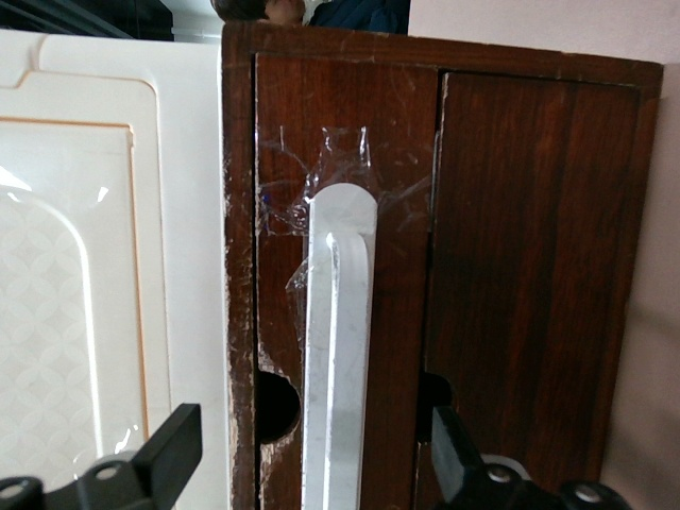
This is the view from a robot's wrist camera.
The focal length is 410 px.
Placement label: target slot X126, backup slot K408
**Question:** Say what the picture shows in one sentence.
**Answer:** The picture shows a gripper facing a scuffed dark wooden cabinet that has a white handle taped to one of its doors.

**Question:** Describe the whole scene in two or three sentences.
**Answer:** A worn, dark brown wooden cabinet with two doors stands between a glossy white panel on the left and a pale pinkish wall on the right. A long white handle is fixed to the left door with clear tape, and there are dark round cutouts lower down on the doors. Black gripper fingers reach in from the bottom corners, and part of a person shows at the top edge.

**Question:** what depth is the white bar handle at (337, 361) at
(in cm)
**Answer:** 16.5

**Question:** What left/right and up/down correction puts the white bar handle at (337, 361) dead ahead of the jaws? (in cm)
**Answer:** 1.0 to the right; 1.2 up

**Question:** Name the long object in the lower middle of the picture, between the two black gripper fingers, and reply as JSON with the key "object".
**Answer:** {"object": "white handle"}

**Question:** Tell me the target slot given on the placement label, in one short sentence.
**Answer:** The target slot is X126.

